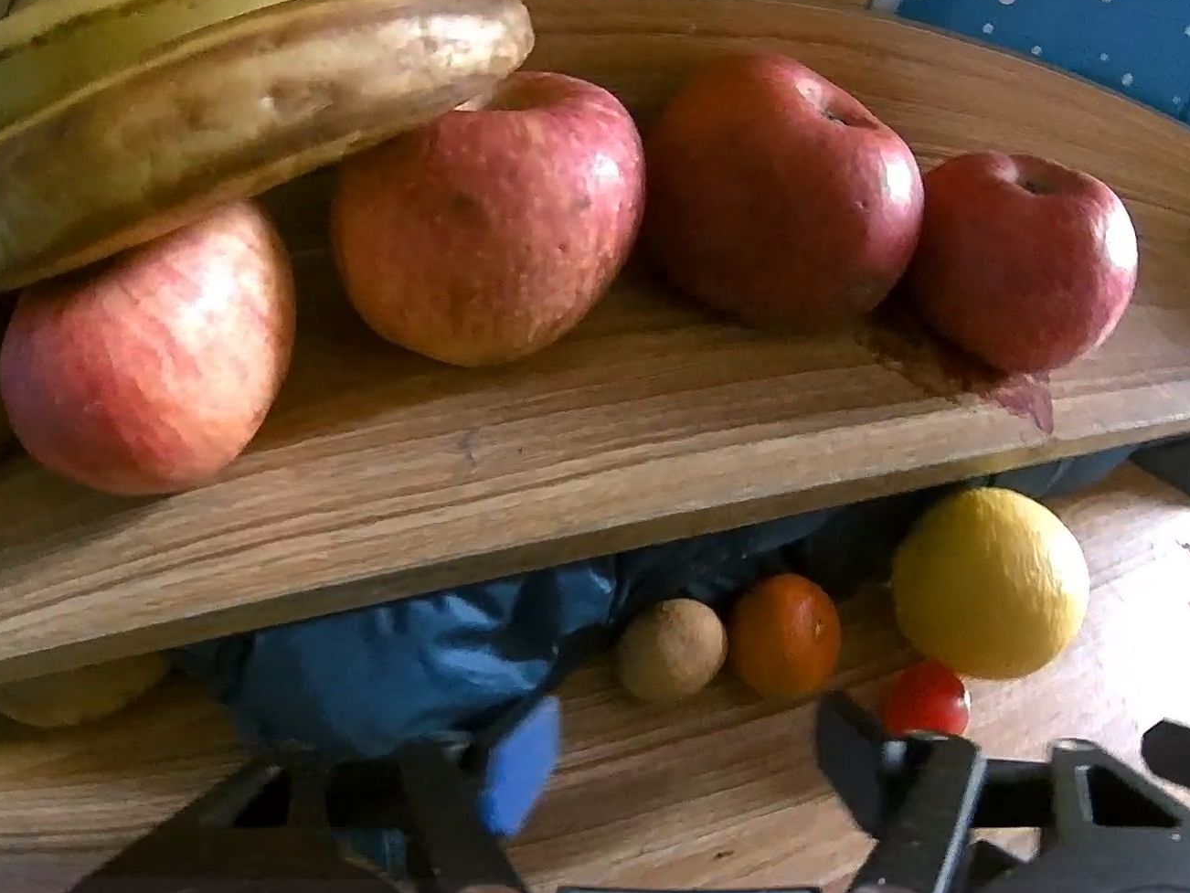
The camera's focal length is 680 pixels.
Quick one: is the small orange under 7 cm wide?
yes

Looking at this photo, what's the depth of the small orange (centimeters)? Digits only.
17.0

I'd like the distance from the camera to the lemon. Answer in centimeters. Digits only.
16.6

